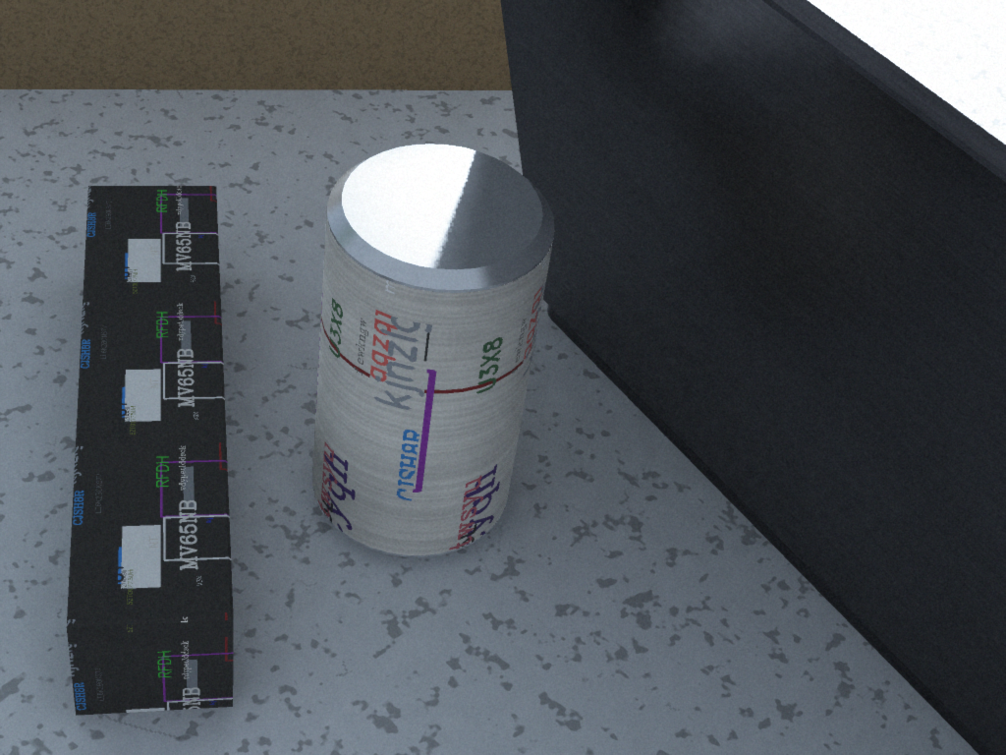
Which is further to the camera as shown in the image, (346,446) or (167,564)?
(346,446)

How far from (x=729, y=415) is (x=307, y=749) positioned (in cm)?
17.0

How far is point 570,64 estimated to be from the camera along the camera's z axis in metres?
0.495

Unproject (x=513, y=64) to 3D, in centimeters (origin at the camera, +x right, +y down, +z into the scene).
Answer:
(0.3, -10.1, 53.1)

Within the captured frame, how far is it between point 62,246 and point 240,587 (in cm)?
17.9

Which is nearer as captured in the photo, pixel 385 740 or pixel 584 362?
pixel 385 740

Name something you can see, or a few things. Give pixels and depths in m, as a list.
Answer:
- can (425, 345): 0.466 m

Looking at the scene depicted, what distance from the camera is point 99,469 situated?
1.607 ft

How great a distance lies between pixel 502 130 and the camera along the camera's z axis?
2.342 ft

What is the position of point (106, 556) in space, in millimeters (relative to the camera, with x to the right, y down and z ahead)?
(-112, 51, 467)

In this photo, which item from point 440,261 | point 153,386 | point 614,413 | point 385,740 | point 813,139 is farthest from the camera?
point 614,413

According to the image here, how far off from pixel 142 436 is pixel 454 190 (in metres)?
0.122

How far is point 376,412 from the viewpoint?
489mm

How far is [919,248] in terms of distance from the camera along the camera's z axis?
0.386 metres

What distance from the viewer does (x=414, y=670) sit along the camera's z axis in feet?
1.651

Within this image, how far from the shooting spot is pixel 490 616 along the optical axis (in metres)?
0.522

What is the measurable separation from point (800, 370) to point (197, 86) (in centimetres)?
34.3

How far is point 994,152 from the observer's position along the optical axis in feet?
1.147
